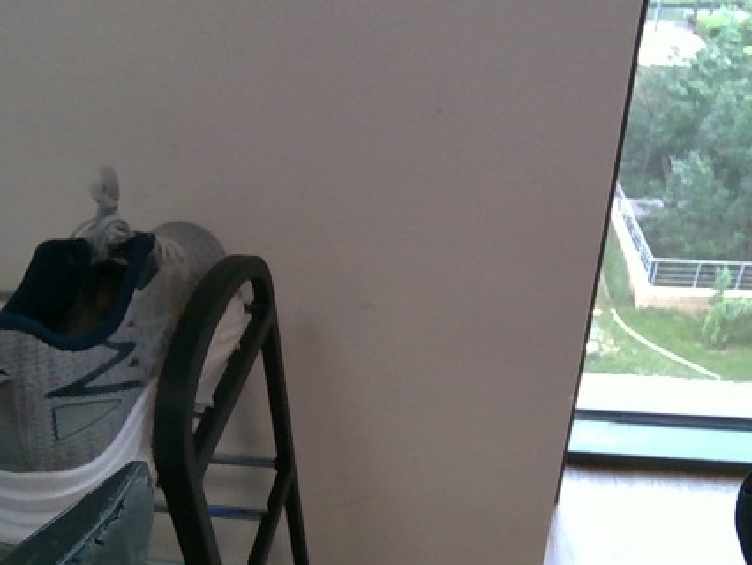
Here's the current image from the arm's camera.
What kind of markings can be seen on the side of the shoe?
Dark zigzag lines and a triangle-like outline

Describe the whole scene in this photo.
A light grey shoe with a dark collar and a white sole sits at the left by a black-framed rack, in front of a plain wall. On the right, a window looks out onto trees, grass and a railing. A dark, worn-looking piece shows at the lower left edge.

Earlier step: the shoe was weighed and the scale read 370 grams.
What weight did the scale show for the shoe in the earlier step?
The scale showed 370 grams.

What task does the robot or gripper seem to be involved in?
Handling a shoe at a rack

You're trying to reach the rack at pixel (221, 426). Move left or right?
Left.

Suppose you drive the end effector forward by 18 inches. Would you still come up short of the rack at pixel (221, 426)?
Nope.

